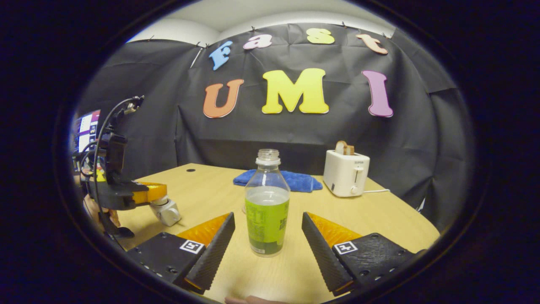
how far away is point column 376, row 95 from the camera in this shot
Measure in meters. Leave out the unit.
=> 0.46
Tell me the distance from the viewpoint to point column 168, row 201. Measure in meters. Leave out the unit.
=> 0.24
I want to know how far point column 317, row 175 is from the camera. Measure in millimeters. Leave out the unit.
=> 680
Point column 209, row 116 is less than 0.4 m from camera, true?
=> No
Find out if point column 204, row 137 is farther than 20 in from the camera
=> Yes
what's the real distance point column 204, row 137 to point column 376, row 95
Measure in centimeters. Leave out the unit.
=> 111
